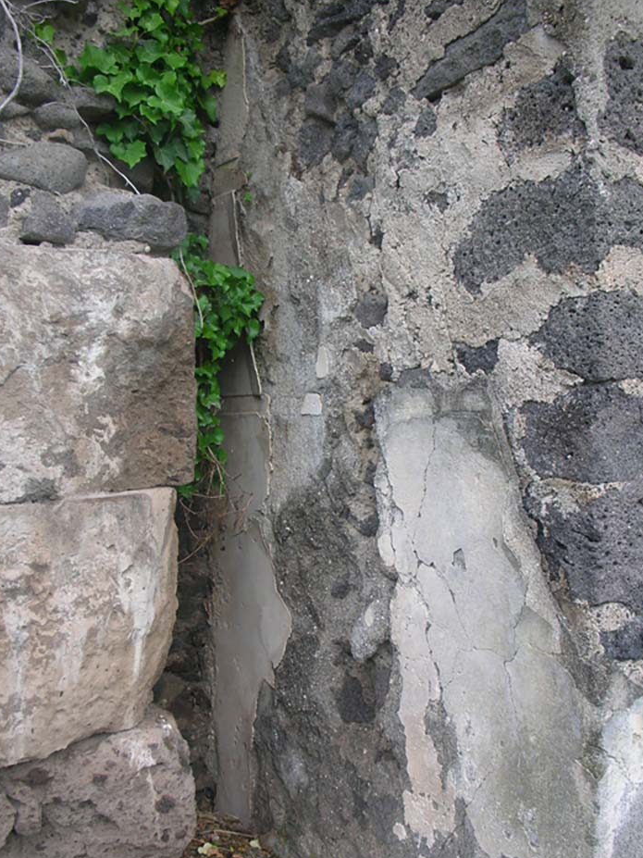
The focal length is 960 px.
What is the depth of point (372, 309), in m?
2.262
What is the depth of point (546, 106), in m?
1.951
